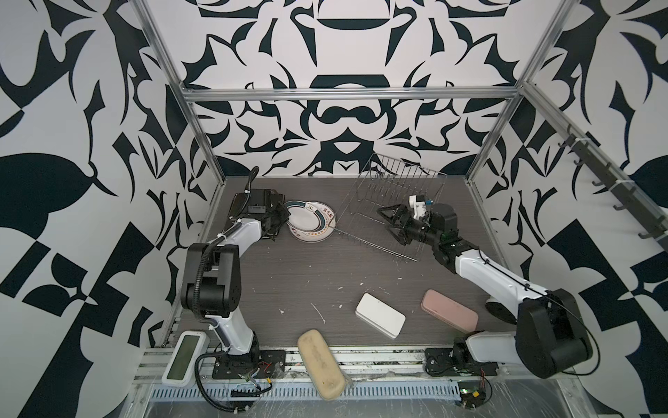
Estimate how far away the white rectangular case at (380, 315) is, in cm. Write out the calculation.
Edges: (373, 327), (386, 303)
Actual span ≈ 8.0 cm
Apparent span = √((386 - 373)² + (327 - 303)²) = 27 px
Focal length ≈ 260 px
Distance from the camera = focal length · actual span / apparent span = 260 · 8.0 / 27 = 77.0 cm
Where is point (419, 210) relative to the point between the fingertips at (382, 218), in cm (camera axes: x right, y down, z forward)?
10.4, -2.6, -4.0
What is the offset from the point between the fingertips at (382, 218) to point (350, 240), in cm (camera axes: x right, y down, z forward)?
-9.3, 9.3, 15.2
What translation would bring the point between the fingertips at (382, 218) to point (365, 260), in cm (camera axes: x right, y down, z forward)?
-3.7, 16.3, 14.0
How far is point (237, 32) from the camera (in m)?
0.82
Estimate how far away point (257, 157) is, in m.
1.21
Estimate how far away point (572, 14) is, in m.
0.76
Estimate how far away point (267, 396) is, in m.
0.71
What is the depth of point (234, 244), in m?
0.54
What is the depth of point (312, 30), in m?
0.82
